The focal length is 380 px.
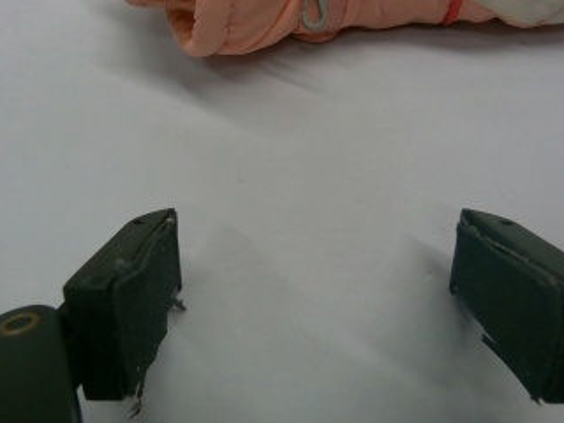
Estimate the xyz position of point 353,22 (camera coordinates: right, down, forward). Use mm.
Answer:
(29, -76, 153)

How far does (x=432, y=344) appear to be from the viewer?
0.343 ft

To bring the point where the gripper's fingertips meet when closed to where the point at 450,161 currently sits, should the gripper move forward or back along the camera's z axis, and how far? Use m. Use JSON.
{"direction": "forward", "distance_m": 0.021}

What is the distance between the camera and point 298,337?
0.344 ft

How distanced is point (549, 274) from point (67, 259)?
12.0cm

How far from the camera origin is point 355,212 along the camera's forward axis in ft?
0.405

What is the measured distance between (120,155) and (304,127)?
0.213ft

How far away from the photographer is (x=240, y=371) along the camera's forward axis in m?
0.101

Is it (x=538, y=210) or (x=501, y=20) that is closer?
(x=538, y=210)

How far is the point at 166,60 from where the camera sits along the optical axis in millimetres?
155

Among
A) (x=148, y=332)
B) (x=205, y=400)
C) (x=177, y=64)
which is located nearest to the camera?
(x=148, y=332)

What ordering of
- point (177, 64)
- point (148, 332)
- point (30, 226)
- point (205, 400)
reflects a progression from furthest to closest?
1. point (177, 64)
2. point (30, 226)
3. point (205, 400)
4. point (148, 332)

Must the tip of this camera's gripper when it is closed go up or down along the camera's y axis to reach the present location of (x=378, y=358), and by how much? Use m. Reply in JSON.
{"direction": "down", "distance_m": 0.033}

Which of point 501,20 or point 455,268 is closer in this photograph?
point 455,268

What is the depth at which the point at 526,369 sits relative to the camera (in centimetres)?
6.9

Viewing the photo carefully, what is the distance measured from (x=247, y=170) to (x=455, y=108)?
0.270 ft

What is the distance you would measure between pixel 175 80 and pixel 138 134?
0.029 metres

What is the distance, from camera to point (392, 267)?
0.115 meters

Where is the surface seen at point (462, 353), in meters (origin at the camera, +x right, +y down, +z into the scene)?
(0.049, 0.039, 0.104)

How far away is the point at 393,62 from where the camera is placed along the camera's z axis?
156mm

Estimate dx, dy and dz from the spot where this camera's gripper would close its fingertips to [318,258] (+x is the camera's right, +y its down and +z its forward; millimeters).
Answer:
(2, 8, 3)

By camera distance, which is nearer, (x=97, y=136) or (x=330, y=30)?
(x=97, y=136)

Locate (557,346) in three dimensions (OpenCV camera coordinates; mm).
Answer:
(45, 22, 62)

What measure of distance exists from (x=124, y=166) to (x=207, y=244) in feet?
0.137

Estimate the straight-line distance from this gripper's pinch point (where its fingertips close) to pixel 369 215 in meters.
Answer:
0.022

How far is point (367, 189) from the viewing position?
0.127 m

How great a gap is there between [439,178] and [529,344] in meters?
0.071
